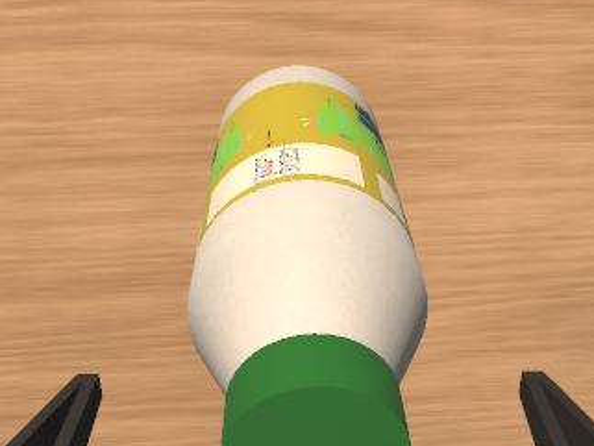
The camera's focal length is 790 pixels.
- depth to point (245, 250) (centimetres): 14
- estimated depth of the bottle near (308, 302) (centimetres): 13
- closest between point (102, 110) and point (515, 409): point (102, 110)
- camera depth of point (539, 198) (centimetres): 25
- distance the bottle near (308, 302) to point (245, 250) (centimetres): 2
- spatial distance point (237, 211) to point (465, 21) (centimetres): 10
